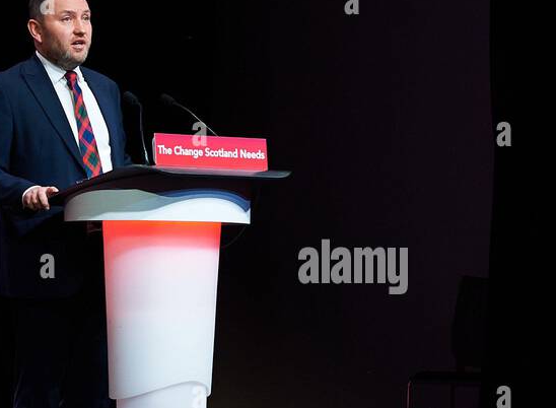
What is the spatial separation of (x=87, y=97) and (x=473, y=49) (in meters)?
5.64

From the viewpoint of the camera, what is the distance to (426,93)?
1425 cm

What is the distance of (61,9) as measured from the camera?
8.35 m

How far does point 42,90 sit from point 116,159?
0.99 ft

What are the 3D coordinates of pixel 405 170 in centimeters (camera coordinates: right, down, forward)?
(54, -14, 1426)

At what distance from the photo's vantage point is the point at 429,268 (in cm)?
1421

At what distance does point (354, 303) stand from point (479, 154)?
84 centimetres

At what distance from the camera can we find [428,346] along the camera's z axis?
1420 cm

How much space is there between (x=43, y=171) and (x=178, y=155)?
116 cm

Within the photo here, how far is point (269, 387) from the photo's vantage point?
47.5ft

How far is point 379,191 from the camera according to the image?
14.3 m

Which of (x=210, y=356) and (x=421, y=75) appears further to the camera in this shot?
(x=421, y=75)

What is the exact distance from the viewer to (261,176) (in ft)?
25.0

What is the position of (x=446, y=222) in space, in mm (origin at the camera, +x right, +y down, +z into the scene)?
(713, 79, 14204)

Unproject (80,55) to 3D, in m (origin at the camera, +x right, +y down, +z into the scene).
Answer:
(-0.49, -0.37, 8.47)

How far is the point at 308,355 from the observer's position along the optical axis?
47.4ft

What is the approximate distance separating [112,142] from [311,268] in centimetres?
560

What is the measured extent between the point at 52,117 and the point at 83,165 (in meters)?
0.15

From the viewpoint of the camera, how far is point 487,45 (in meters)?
14.1
